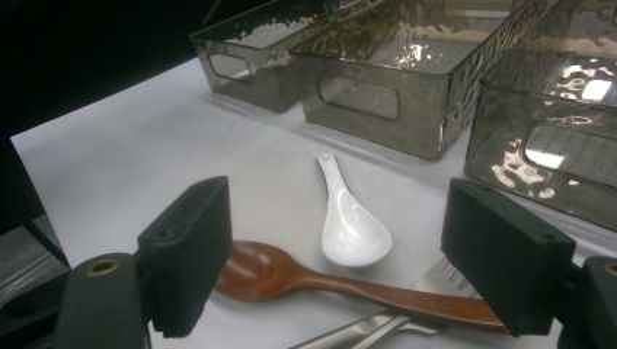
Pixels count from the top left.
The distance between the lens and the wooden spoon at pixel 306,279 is eighteen centimetres.
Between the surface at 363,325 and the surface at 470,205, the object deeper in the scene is the surface at 363,325.
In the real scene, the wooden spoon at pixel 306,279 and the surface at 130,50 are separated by ninety-one centimetres, point to point.
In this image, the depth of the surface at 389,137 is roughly twenty-seven centimetres.
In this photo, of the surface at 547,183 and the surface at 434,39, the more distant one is the surface at 434,39.
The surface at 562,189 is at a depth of nineteen centimetres.
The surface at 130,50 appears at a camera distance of eighty-four centimetres.
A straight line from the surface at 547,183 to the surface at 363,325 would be fourteen centimetres long.
